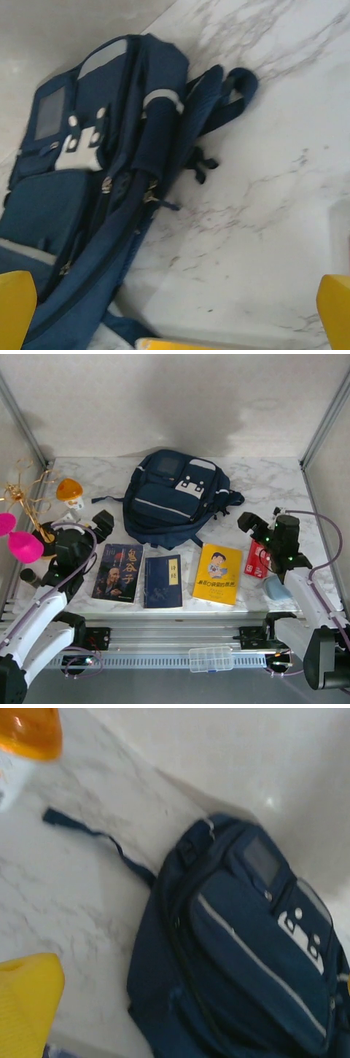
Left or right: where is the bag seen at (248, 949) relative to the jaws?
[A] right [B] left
A
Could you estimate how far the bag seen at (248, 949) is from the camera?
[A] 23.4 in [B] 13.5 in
B
